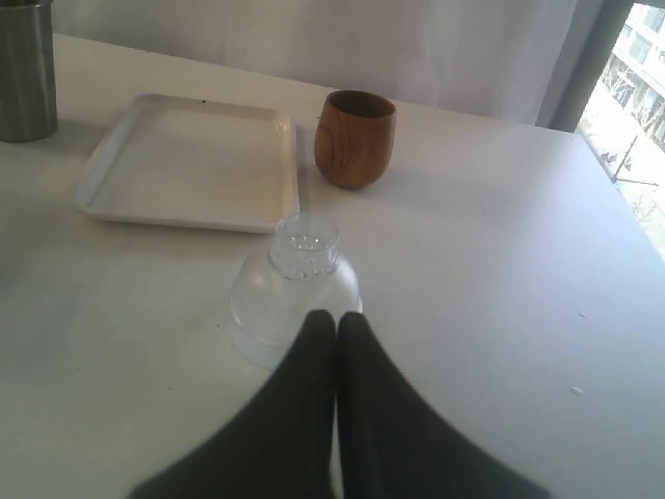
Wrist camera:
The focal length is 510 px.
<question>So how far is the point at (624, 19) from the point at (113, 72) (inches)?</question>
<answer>37.5 in.</answer>
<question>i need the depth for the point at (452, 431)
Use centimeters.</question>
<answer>7.1 cm.</answer>
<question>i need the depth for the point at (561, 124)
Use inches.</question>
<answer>45.0 in.</answer>
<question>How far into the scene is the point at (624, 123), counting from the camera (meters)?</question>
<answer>2.137 m.</answer>
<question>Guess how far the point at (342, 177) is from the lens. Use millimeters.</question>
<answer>489 mm.</answer>
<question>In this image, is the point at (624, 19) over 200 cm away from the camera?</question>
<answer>No.</answer>
